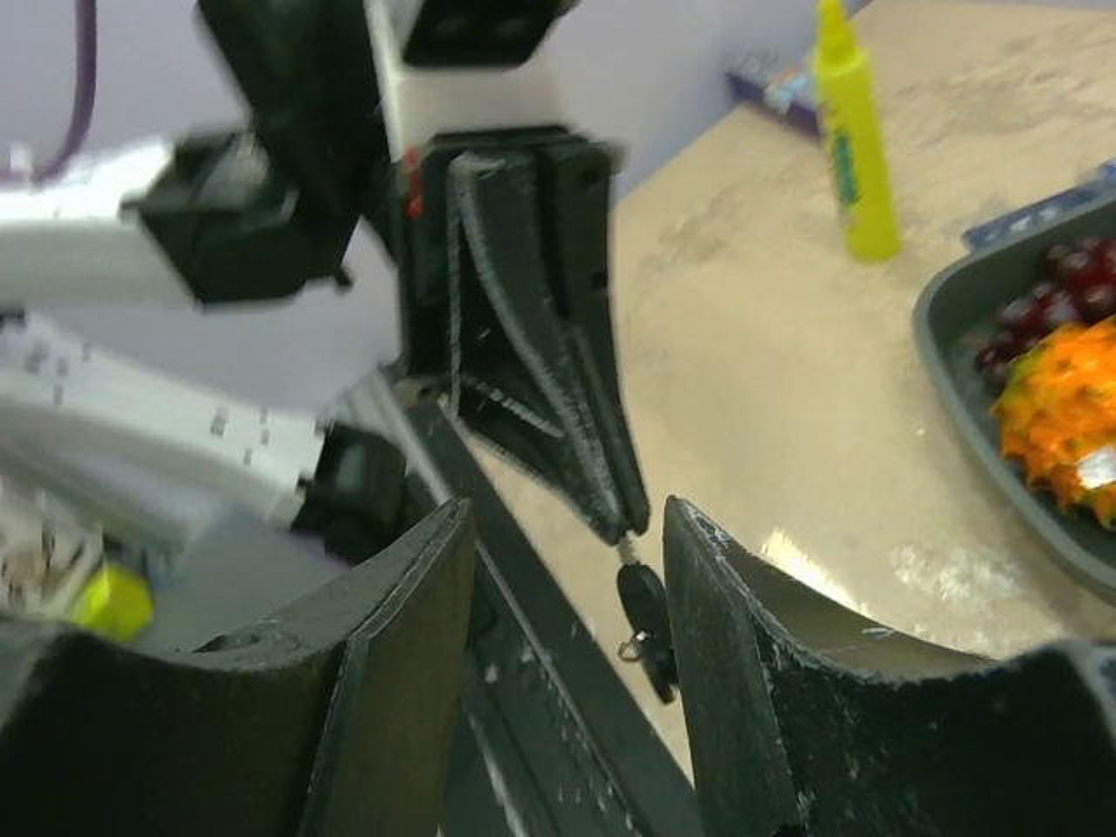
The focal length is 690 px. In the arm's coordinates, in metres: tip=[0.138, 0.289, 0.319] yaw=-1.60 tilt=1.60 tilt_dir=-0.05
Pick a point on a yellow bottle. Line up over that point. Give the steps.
Yellow bottle: at (850, 121)
Spot straight below the gripper: (824, 815)
Offset right in the picture ≈ 0.138 m
Offset up in the picture ≈ 0.386 m
Picture right, in the arm's axes = (cos(yaw), sin(yaw)) = (cos(-1.60), sin(-1.60)) = (-0.029, -1.000)
Picture up, in the arm's axes = (-sin(yaw), cos(yaw)) = (1.000, -0.029)
Move = offset right · picture right + offset up · picture up = 0.138 · (-0.029, -1.000) + 0.386 · (1.000, -0.029) = (0.382, -0.149) m
Goal = tip + move = (0.138, 0.289) + (0.382, -0.149) = (0.520, 0.140) m
Length of the move = √(0.382² + (-0.149)²) = 0.410 m
Lined up before moving (within 0.02 m)? 0.410 ≥ 0.02, so no
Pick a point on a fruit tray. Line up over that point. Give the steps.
Fruit tray: at (959, 304)
Spot straight below the gripper: (824, 815)
Offset right in the picture ≈ 0.165 m
Offset up in the picture ≈ 0.279 m
Picture right, in the arm's axes = (cos(yaw), sin(yaw)) = (cos(-1.60), sin(-1.60)) = (-0.029, -1.000)
Picture up, in the arm's axes = (-sin(yaw), cos(yaw)) = (1.000, -0.029)
Move = offset right · picture right + offset up · picture up = 0.165 · (-0.029, -1.000) + 0.279 · (1.000, -0.029) = (0.274, -0.173) m
Goal = tip + move = (0.138, 0.289) + (0.274, -0.173) = (0.412, 0.116) m
Length of the move = √(0.274² + (-0.173)²) = 0.324 m
Lined up before moving (within 0.02 m)? 0.324 ≥ 0.02, so no
